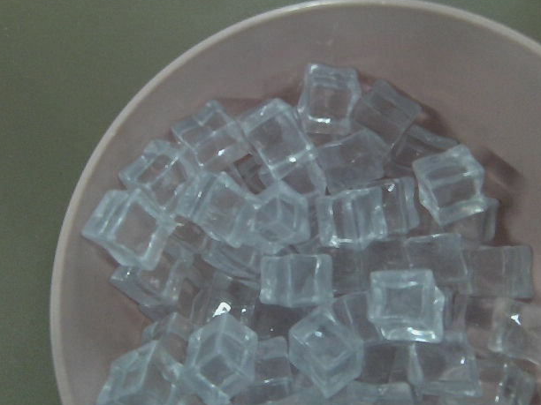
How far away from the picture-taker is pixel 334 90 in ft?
0.58

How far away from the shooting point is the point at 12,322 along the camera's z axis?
0.790 feet

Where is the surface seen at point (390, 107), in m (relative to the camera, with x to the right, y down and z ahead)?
(0.052, -0.042, 0.180)

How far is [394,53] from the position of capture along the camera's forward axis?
0.17m

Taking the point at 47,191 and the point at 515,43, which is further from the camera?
the point at 47,191

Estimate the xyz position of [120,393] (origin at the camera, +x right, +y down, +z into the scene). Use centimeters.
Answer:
(-5.2, 6.6, 14.1)

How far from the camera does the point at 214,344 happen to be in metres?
0.15

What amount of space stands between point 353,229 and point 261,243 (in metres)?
0.04

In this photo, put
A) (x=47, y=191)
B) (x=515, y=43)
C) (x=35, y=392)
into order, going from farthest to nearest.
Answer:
(x=47, y=191) > (x=35, y=392) > (x=515, y=43)

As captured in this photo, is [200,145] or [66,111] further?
[66,111]

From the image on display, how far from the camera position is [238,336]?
0.16 metres

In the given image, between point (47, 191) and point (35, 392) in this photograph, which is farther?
point (47, 191)

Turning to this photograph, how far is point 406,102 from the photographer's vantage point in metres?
0.18

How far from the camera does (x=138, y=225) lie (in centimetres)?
15.7

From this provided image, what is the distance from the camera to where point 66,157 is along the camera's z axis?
10.41 inches

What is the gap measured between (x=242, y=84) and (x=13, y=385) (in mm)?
212

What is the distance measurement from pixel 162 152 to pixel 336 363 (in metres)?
0.11

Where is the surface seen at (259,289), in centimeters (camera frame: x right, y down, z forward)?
(-0.5, 3.9, 18.2)

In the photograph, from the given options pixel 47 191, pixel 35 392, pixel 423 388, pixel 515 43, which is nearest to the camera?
pixel 515 43

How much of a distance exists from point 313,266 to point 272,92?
0.08 m

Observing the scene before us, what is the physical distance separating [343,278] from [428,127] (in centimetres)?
7.8

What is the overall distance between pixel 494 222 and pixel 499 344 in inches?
2.01

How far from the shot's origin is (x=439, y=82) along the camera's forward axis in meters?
0.17
